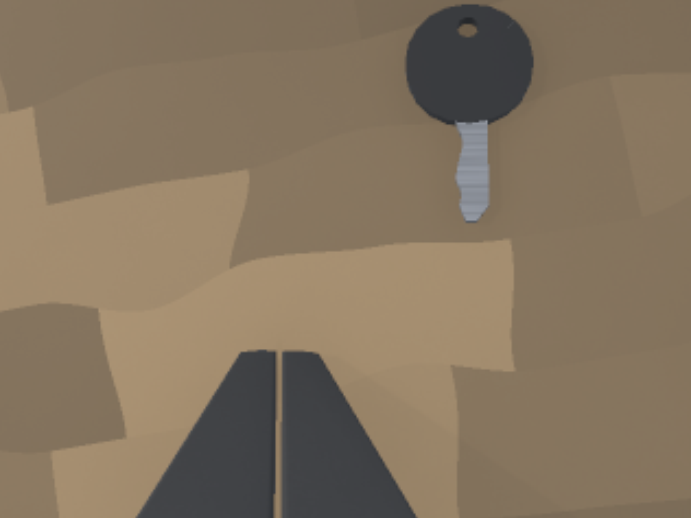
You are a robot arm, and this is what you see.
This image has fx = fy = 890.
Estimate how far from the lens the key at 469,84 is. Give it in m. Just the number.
0.168
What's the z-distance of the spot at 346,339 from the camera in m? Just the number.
0.167
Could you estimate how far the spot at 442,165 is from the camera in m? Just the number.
0.170
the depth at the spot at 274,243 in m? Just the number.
0.170
